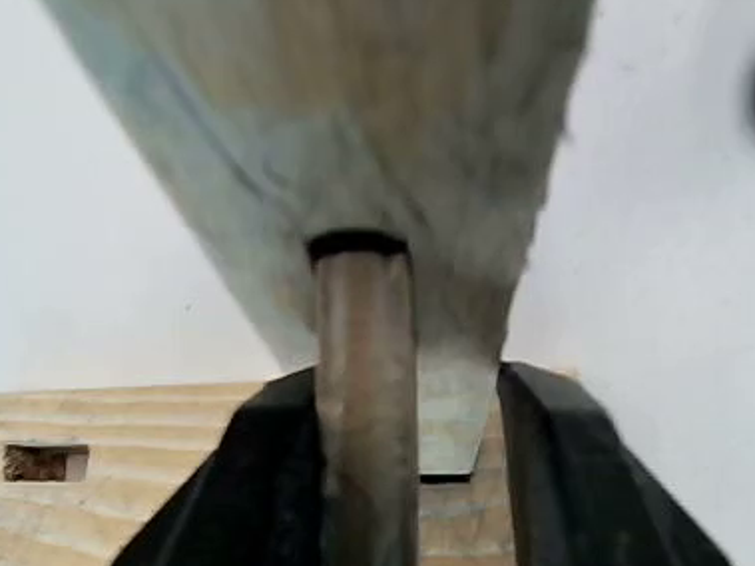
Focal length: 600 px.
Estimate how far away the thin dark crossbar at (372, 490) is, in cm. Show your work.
Physical size ~ 1.1 cm
Edges: (323, 492), (417, 490)
Size in the image = sqrt((417 - 323)**2 + (492 - 490)**2) = 94 px
Depth = focal length * physical size / size in the image = 600 * 1.1 / 94 = 7.0 cm
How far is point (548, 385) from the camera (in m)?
0.085
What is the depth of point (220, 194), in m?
0.068
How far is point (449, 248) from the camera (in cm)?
7.7
